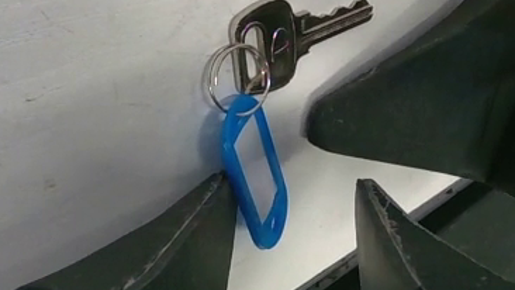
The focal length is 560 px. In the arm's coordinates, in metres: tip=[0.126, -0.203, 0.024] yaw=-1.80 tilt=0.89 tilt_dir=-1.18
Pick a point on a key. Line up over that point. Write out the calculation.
Key: at (282, 33)
Where the gripper would land: (256, 167)
Gap right in the picture ≈ 0.009 m
Gap up in the picture ≈ 0.038 m
Picture right, in the arm's axes = (cos(yaw), sin(yaw)) = (cos(-1.80), sin(-1.80)) = (-0.227, -0.974)
Picture up, in the arm's axes = (-sin(yaw), cos(yaw)) = (0.974, -0.227)
Move = gap right × picture right + gap up × picture up = 0.009 × (-0.227, -0.974) + 0.038 × (0.974, -0.227) = (0.035, -0.017) m
Goal = tip + move = (0.126, -0.203) + (0.035, -0.017) = (0.161, -0.220) m
Length of the move = √(0.035² + (-0.017)²) = 0.039 m
Lined up before moving (within 0.02 m)? 0.039 ≥ 0.02, so no
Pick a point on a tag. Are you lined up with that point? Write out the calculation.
Tag: at (266, 228)
Where the gripper would land: (256, 167)
Gap right in the picture ≈ -0.002 m
Gap up in the picture ≈ -0.018 m
Picture right, in the arm's axes = (cos(yaw), sin(yaw)) = (cos(-1.80), sin(-1.80)) = (-0.227, -0.974)
Picture up, in the arm's axes = (-sin(yaw), cos(yaw)) = (0.974, -0.227)
Move = gap right × picture right + gap up × picture up = -0.002 × (-0.227, -0.974) + (-0.018) × (0.974, -0.227) = (-0.017, 0.006) m
Goal = tip + move = (0.126, -0.203) + (-0.017, 0.006) = (0.109, -0.197) m
Length of the move = √((-0.017)² + 0.006²) = 0.018 m
Lined up (within 0.02 m)? 0.018 < 0.02, so yes
